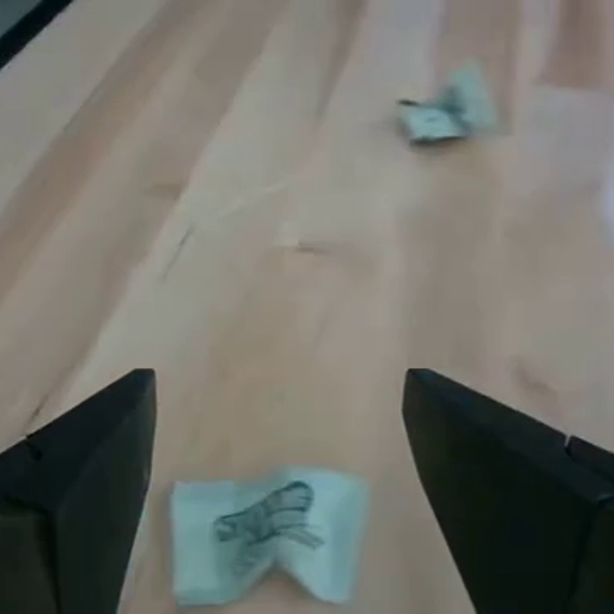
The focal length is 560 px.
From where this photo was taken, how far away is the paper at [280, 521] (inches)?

6.1

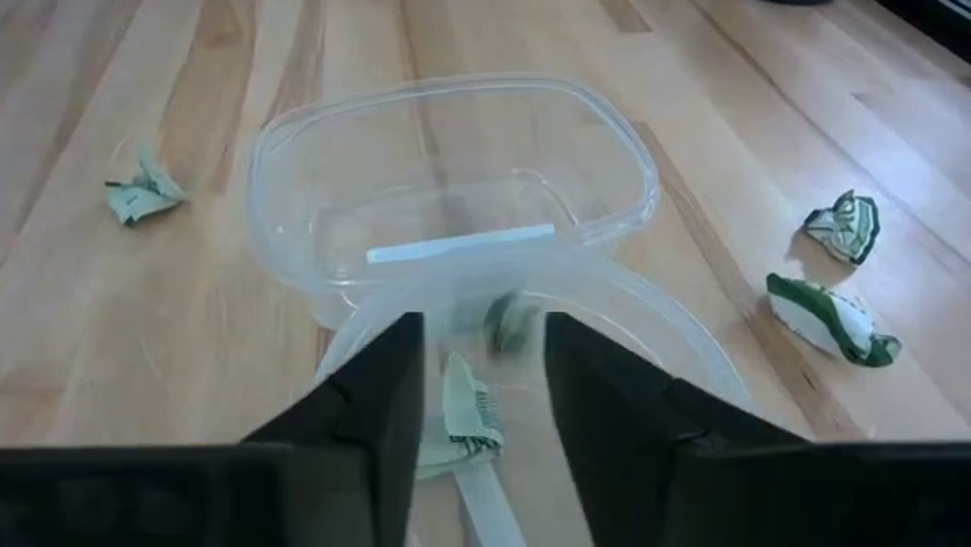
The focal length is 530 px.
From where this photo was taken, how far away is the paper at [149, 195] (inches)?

9.3

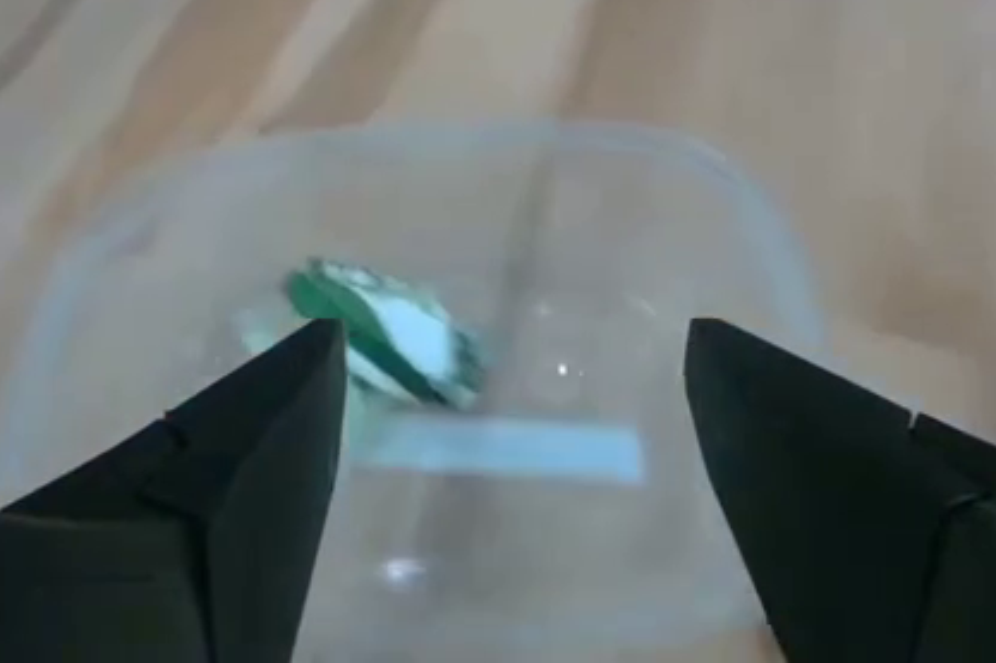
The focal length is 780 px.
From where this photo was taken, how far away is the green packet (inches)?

7.0

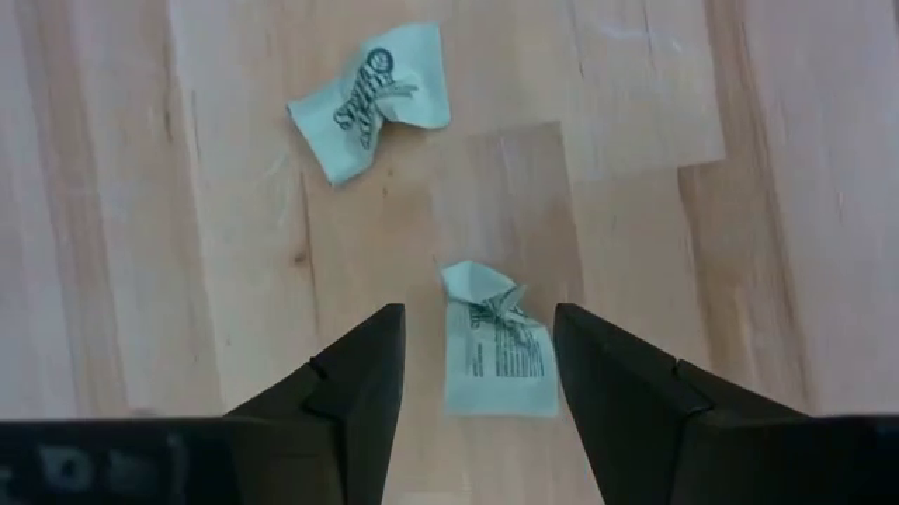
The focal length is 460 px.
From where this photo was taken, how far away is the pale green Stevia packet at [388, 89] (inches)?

5.7

